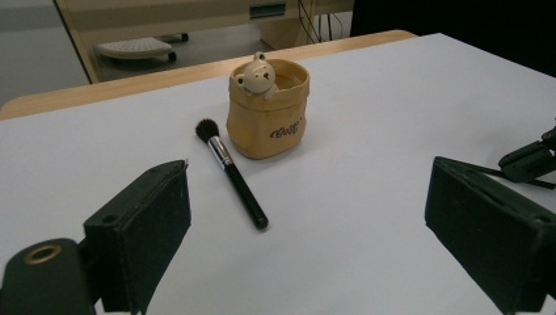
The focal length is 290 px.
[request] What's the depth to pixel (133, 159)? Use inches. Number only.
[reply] 11.4
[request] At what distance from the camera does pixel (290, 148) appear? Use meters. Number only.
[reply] 0.312
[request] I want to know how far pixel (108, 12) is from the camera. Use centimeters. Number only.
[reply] 115.6
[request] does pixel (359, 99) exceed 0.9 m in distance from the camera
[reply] No.
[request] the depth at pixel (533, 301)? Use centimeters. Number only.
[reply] 6.4
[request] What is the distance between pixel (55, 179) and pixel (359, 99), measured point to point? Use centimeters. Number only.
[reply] 36.5
